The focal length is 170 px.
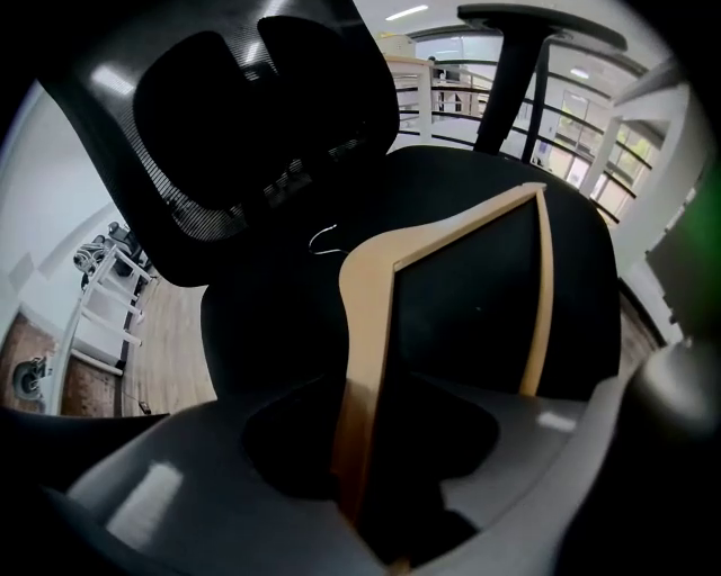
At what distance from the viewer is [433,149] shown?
250 millimetres

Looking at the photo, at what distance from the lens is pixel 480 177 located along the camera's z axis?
0.187m

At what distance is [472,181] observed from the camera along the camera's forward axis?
0.187 metres

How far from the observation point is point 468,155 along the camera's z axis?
8.49 inches

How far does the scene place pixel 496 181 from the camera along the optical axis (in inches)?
6.99

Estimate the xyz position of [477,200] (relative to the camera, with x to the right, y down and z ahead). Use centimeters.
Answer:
(13.4, -10.7, 17.2)

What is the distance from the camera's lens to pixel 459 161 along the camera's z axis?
8.41 inches

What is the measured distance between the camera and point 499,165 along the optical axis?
0.188 m

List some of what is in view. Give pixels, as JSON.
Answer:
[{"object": "wooden hanger", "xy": [364, 338]}]

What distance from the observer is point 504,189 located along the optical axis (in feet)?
0.553
